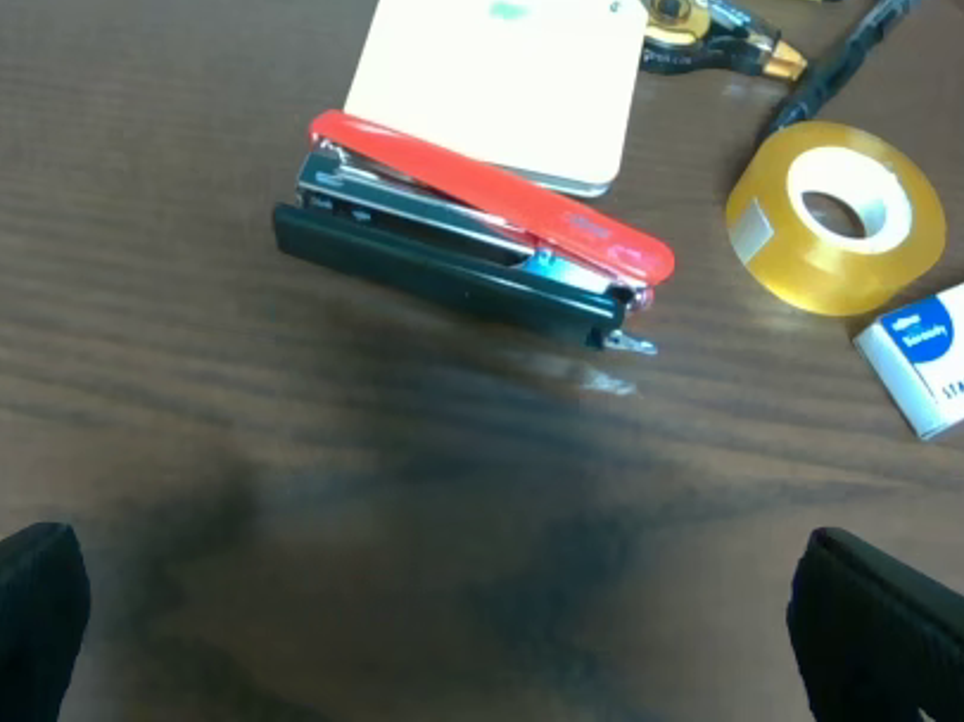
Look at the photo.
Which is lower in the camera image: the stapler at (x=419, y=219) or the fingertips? The fingertips
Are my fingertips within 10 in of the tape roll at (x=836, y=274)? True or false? True
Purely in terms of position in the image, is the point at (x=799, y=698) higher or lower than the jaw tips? Lower
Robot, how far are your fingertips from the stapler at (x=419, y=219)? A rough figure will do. 11 cm
